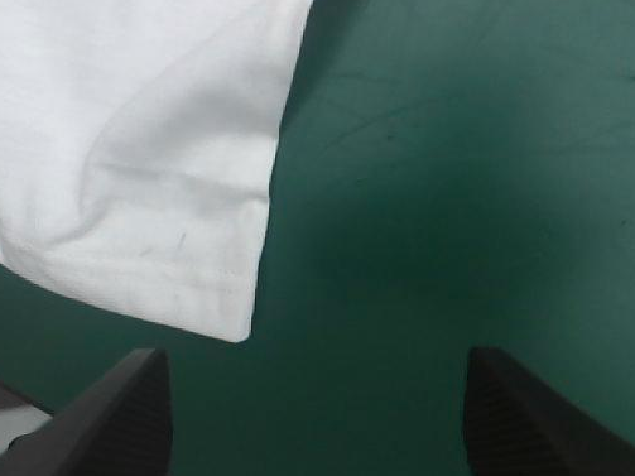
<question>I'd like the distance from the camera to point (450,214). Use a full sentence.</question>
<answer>From the viewpoint of this photo, point (450,214) is 182 millimeters away.</answer>
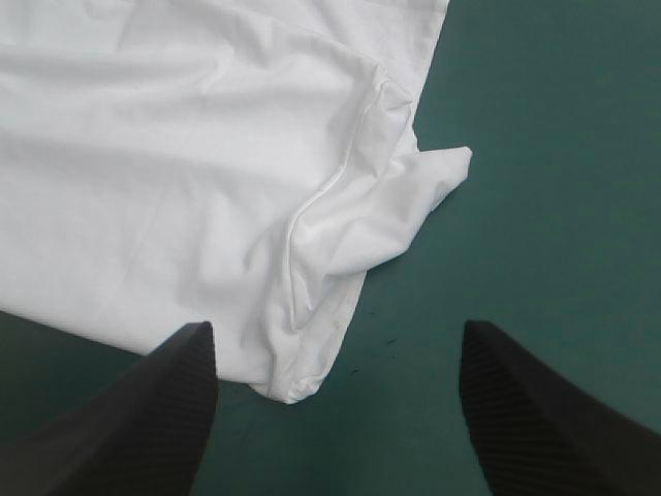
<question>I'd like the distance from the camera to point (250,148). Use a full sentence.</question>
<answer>From the viewpoint of this photo, point (250,148) is 381 millimeters away.</answer>
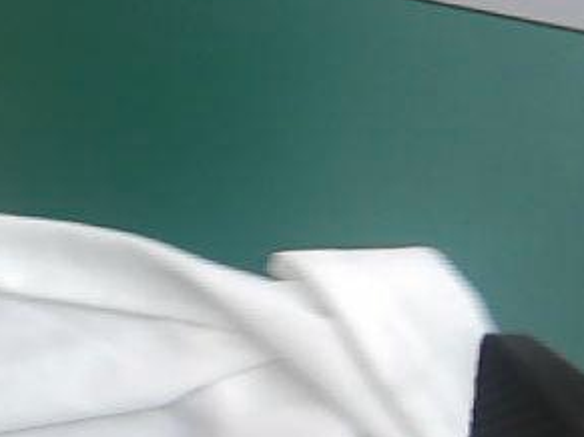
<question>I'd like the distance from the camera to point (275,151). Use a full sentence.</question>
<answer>From the viewpoint of this photo, point (275,151) is 456 millimeters away.</answer>
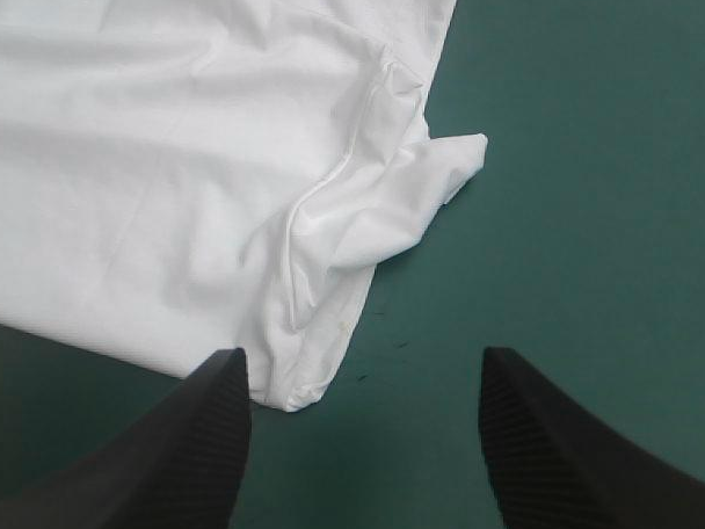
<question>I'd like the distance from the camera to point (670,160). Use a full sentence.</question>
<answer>From the viewpoint of this photo, point (670,160) is 404 millimeters away.</answer>
